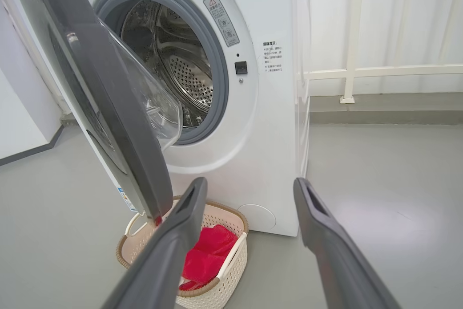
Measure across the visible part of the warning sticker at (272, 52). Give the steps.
Real size ~ 4.7 cm
Endpoints: (272, 40), (272, 71)
Apparent size = 71 - 40 = 31 px
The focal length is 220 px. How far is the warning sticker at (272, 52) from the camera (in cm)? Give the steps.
Distance = focal length * real size / apparent size = 220 * 4.7 / 31 = 33.4 cm
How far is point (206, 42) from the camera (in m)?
0.385
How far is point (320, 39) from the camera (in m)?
1.078
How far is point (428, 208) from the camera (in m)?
0.591
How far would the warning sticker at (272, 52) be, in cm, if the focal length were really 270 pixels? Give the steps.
Distance = focal length * real size / apparent size = 270 * 4.7 / 31 = 40.9 cm
